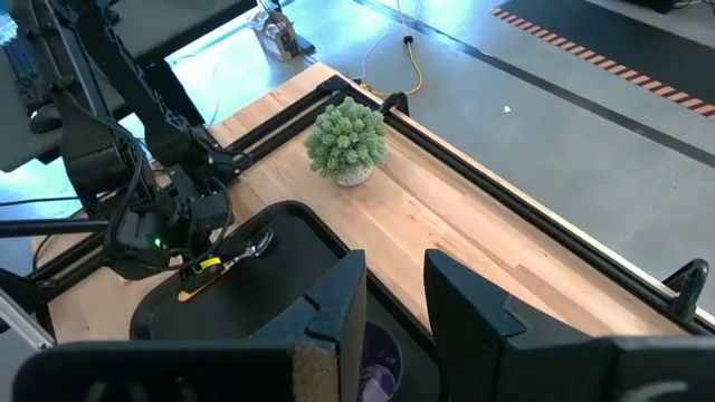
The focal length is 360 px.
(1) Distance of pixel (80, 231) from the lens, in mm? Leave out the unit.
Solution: 619
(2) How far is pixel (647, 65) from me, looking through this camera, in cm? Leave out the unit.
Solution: 192.4
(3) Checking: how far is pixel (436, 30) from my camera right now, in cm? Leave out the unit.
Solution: 244.5
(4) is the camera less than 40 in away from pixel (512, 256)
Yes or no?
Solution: Yes
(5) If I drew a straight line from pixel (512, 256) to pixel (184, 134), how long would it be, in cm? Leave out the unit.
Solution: 58.9
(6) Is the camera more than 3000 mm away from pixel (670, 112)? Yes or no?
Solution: No
